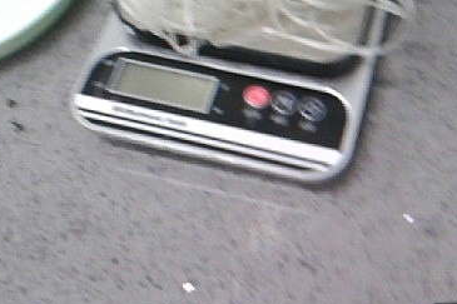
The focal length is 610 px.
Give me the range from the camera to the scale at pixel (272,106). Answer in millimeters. 314 mm, roughly.
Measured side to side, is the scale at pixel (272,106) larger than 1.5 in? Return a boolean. true
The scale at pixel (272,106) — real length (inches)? My estimate is 5.9 in.
